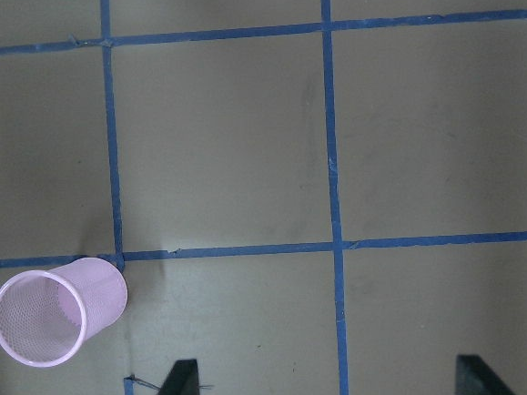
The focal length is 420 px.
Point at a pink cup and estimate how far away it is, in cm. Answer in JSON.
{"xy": [53, 309], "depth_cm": 46.7}
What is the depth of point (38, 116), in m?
0.476
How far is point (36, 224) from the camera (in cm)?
48.3
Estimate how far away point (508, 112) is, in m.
0.460
